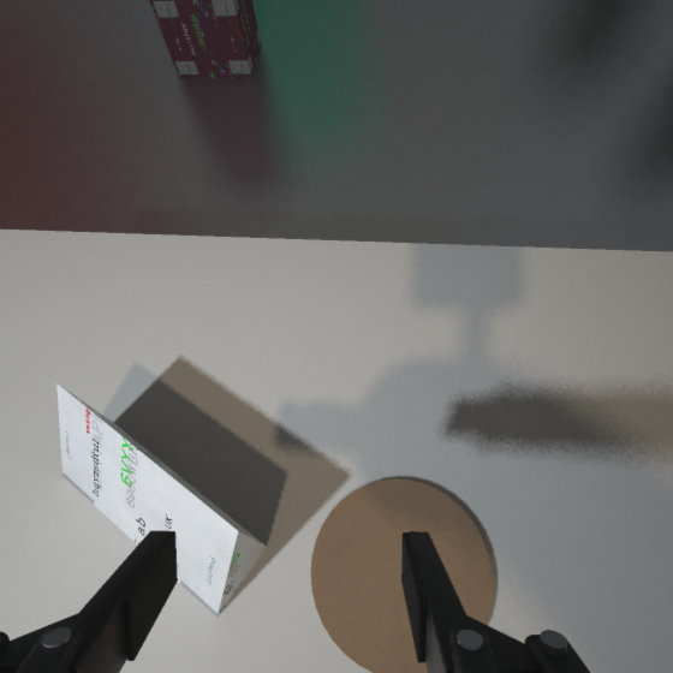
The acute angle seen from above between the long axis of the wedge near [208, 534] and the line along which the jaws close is 35 degrees.
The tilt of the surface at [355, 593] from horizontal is 0 degrees.
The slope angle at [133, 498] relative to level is 56 degrees.
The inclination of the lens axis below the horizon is 60 degrees.
